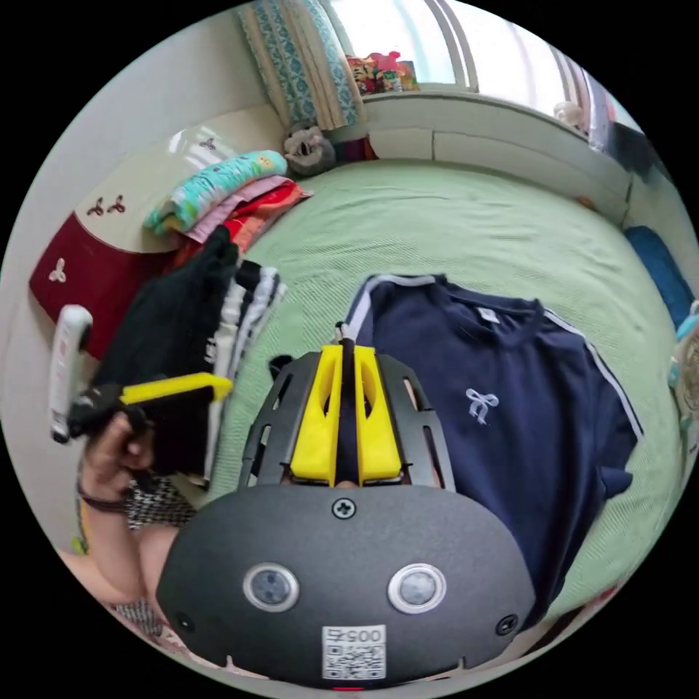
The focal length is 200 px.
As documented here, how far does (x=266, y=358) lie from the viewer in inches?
13.21

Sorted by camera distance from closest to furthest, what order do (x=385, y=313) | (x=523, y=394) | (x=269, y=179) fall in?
(x=523, y=394) < (x=385, y=313) < (x=269, y=179)

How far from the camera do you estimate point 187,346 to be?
0.752 feet

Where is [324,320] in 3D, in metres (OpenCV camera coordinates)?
(-0.046, -0.060, 0.348)

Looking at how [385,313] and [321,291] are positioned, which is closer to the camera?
[385,313]

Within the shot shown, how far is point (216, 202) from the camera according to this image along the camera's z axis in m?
0.49

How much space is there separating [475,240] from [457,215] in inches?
6.40

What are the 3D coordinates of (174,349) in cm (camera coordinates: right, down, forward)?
(-24.2, -0.8, 21.7)

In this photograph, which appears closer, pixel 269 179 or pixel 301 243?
pixel 301 243

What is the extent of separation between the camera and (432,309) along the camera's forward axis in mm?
309

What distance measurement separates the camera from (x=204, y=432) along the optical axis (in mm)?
251

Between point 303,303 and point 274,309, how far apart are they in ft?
0.21

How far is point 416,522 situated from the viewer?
0.04 metres

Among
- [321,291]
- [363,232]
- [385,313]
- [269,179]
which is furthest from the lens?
[269,179]

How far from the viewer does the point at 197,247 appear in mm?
522

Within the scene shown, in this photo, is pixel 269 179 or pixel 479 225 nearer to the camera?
pixel 479 225

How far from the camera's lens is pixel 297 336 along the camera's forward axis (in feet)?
1.13

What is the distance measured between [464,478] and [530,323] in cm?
25.6

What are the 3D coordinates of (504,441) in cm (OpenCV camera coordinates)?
(19.3, 10.9, 20.0)

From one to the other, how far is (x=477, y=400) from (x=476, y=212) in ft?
2.00

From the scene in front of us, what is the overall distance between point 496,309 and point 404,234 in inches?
11.53

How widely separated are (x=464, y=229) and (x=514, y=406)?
1.478 ft

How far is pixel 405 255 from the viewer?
0.39 m
